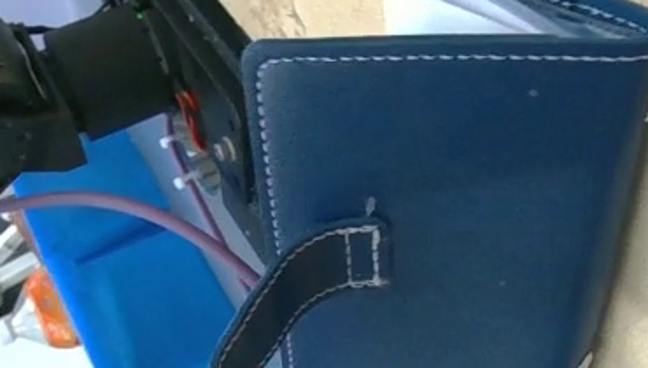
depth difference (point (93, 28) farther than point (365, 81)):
249 mm
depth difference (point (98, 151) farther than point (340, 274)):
481 mm
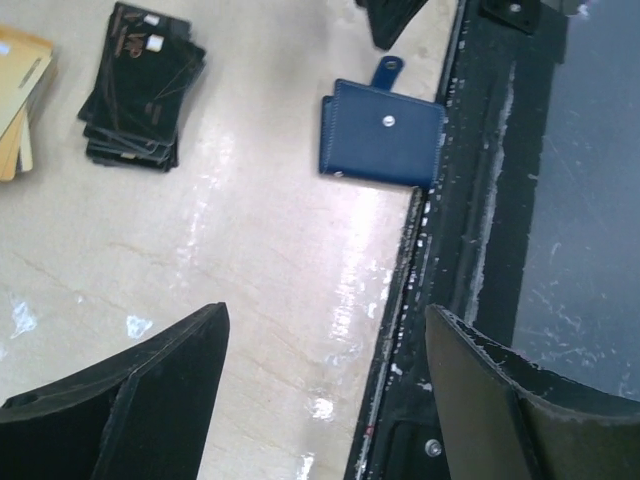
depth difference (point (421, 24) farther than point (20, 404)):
352 mm
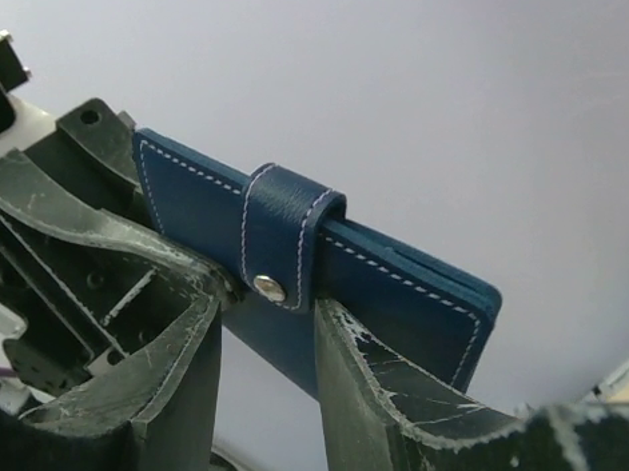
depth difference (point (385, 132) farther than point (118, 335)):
407 mm
